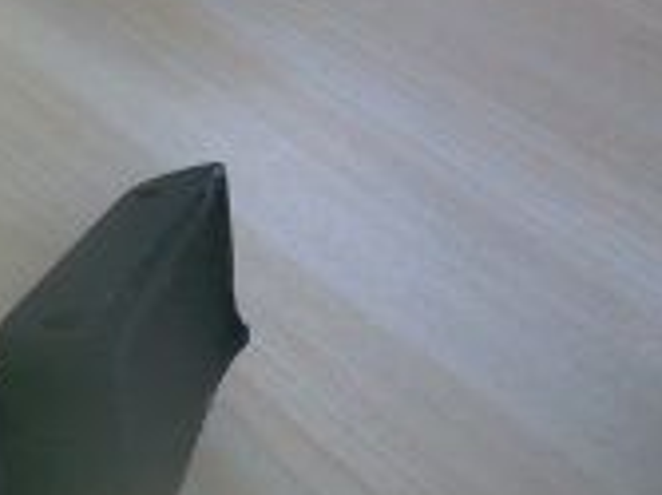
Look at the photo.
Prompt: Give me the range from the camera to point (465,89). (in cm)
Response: 16.7

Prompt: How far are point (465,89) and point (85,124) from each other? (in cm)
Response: 7.9

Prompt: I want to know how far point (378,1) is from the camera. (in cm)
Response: 18.0

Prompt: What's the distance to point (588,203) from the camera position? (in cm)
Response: 15.2

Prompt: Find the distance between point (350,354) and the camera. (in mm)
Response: 152

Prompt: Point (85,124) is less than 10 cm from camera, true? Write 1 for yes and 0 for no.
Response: 0

